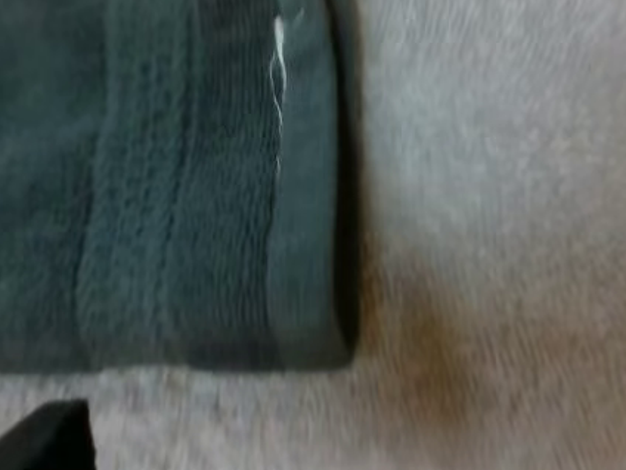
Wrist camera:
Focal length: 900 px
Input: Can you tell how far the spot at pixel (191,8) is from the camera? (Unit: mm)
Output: Close to 273 mm.
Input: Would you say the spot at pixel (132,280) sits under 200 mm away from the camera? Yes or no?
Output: No
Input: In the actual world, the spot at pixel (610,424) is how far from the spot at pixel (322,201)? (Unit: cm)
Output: That's roughly 10.0 cm.
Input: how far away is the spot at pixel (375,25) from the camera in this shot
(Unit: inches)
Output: Close to 10.5 in.
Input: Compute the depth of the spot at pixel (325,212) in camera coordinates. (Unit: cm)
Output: It's 25.6 cm away.
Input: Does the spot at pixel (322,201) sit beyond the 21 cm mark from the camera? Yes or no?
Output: Yes
